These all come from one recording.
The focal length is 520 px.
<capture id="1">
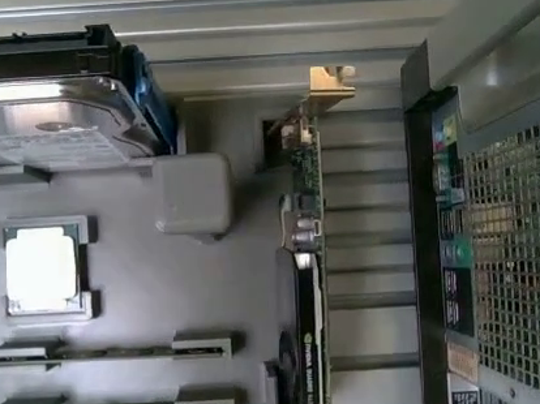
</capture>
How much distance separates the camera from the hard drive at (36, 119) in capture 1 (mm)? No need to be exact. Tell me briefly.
205 mm, roughly.
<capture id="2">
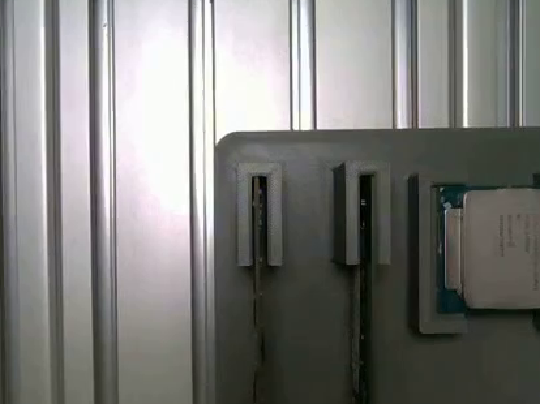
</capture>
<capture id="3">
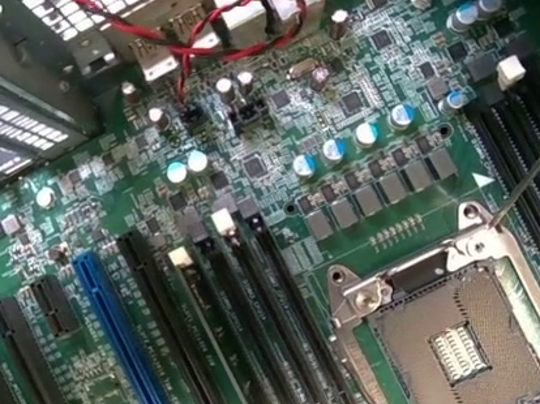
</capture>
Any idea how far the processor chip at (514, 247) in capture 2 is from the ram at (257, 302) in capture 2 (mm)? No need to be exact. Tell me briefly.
They're about 92 mm apart.
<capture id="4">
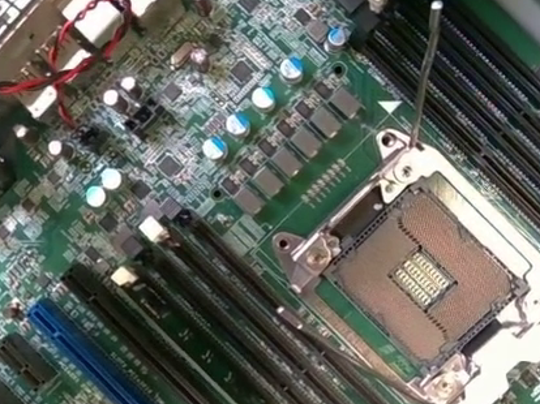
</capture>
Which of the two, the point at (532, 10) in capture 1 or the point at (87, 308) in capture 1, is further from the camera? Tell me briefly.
The point at (87, 308) in capture 1 is the more distant one.
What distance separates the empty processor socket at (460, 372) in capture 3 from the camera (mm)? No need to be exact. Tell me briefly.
It's 203 mm away.
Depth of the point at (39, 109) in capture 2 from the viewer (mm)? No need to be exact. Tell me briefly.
Looks like 200 mm.
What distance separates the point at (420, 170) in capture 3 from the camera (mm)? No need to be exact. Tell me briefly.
Roughly 201 mm.
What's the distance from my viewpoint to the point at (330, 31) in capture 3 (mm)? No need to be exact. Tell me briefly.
211 mm.
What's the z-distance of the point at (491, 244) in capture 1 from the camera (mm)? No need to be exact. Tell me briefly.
It's 262 mm away.
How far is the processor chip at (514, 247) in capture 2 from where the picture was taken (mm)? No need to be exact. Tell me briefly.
It's roughly 185 mm from the lens.
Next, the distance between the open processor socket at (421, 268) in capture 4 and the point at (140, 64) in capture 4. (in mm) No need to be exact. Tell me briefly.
137 mm
